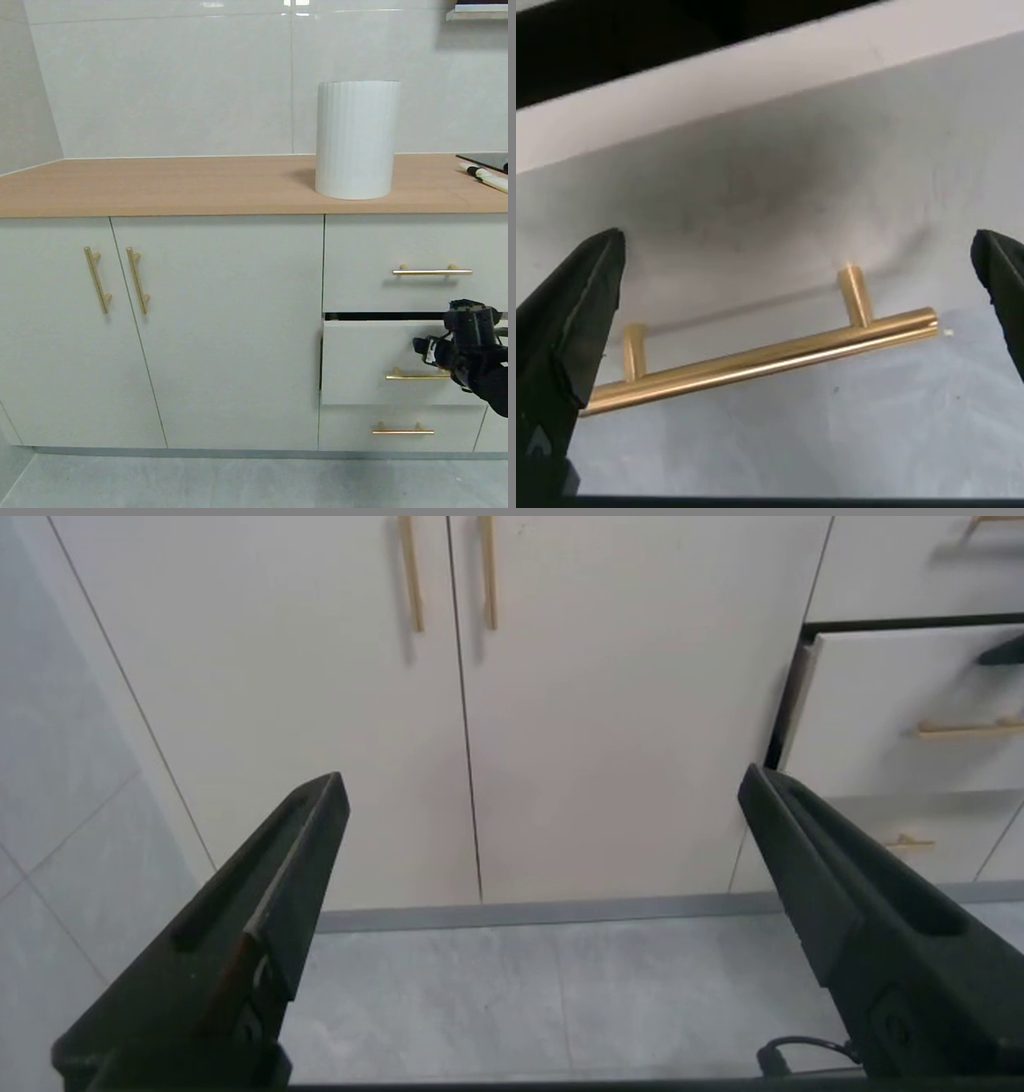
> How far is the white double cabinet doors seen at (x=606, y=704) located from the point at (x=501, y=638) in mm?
157
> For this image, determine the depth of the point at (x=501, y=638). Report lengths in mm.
600
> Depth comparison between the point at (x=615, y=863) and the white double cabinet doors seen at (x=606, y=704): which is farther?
point at (x=615, y=863)
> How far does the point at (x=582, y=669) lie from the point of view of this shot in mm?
630
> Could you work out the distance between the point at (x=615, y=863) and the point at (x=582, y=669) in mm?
325
